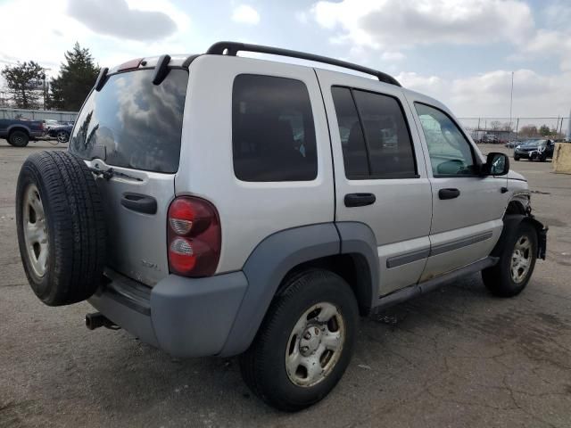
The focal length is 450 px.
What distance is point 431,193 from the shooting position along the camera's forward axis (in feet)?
10.5

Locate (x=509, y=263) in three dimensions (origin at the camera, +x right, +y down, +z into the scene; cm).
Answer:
(212, 47, 427)

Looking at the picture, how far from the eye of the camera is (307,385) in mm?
2539

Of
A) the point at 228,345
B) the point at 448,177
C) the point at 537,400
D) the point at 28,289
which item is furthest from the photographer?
the point at 28,289

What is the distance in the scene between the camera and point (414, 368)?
120 inches

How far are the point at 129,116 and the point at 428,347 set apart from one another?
2.60 m

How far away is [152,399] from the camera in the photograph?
2625mm

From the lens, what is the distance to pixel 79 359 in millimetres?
3037

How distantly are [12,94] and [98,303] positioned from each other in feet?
225

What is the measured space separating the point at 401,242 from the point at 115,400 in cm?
201

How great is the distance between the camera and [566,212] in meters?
9.36

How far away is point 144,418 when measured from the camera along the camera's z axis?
2.45m

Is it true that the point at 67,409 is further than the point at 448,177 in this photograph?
No

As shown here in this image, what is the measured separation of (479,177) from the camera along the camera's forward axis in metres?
3.75

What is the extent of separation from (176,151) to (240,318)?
0.85 m

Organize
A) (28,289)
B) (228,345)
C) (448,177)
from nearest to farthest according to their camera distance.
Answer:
1. (228,345)
2. (448,177)
3. (28,289)

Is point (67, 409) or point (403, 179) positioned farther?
point (403, 179)

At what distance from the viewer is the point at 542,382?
2.91m

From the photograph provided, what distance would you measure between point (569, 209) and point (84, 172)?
10.2 meters

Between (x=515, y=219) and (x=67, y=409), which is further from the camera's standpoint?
(x=515, y=219)

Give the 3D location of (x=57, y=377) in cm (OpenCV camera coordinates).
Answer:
(-142, 102, 282)

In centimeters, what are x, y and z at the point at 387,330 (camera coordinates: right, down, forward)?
(82, 93, 362)

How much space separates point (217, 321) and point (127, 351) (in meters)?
1.39
